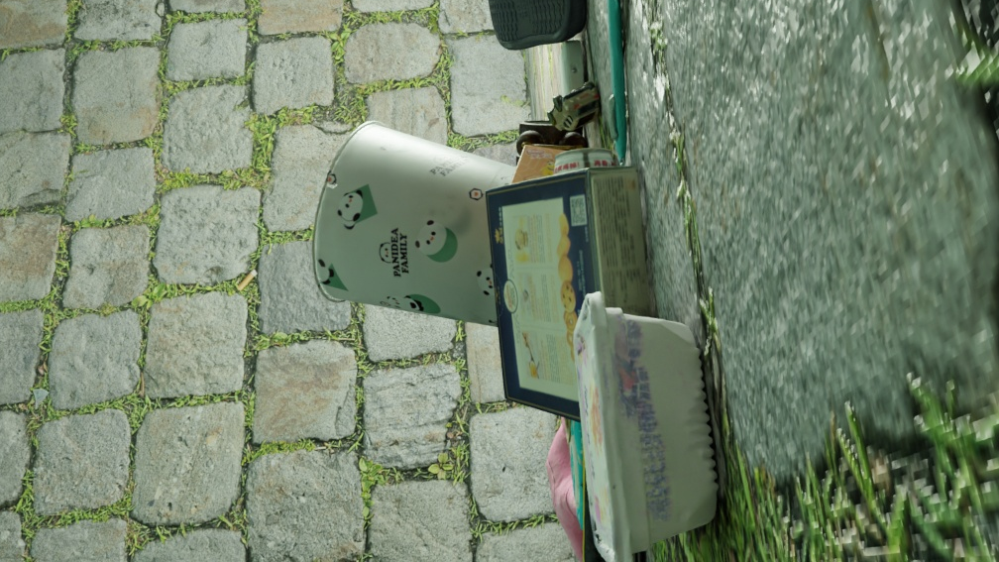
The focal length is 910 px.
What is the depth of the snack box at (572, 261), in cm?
69.4
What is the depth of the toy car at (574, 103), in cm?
89.0
